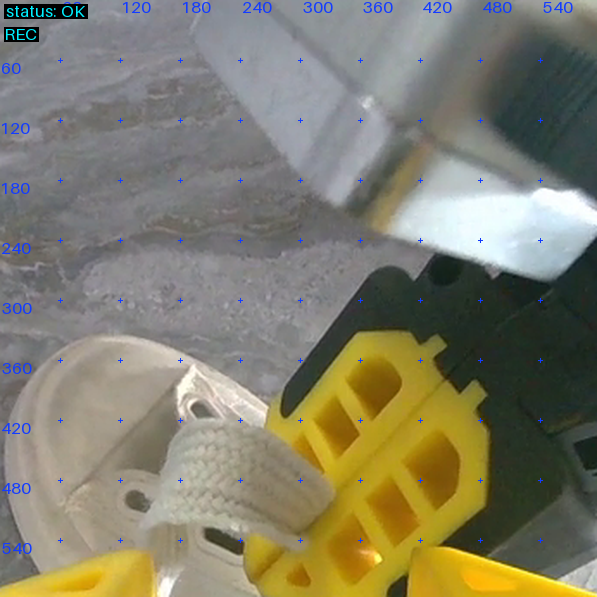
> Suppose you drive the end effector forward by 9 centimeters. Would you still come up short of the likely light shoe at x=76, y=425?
yep
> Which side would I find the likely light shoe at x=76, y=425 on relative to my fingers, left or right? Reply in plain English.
Looks like left.
